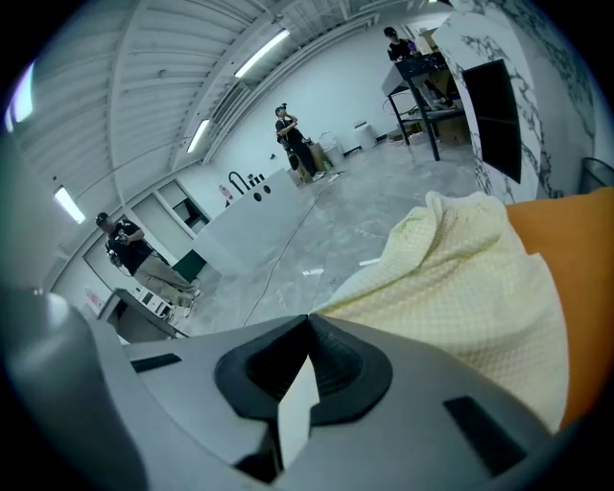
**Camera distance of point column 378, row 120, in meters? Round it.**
2.47m.

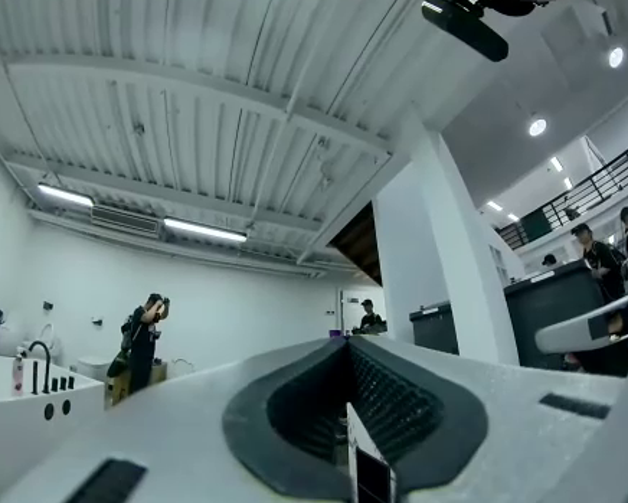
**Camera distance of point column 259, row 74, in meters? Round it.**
1.38m.

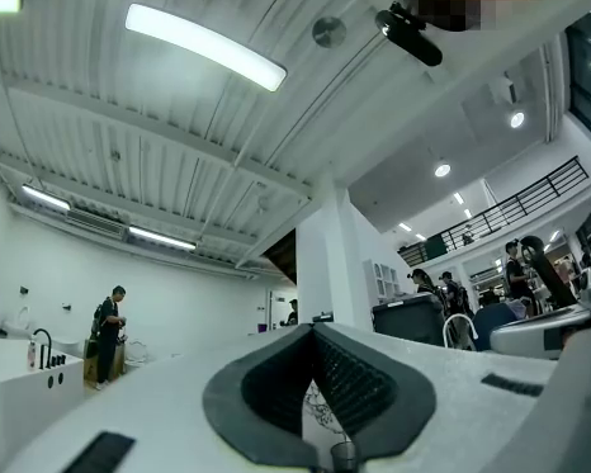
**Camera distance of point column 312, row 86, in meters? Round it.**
1.39m.

